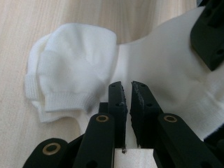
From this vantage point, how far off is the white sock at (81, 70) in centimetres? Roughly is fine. 10 cm
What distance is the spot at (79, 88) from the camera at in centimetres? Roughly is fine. 10 cm
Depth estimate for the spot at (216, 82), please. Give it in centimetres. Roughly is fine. 7 cm
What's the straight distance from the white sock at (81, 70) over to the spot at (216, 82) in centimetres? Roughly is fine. 8 cm
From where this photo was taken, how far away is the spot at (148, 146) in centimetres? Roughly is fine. 8 cm
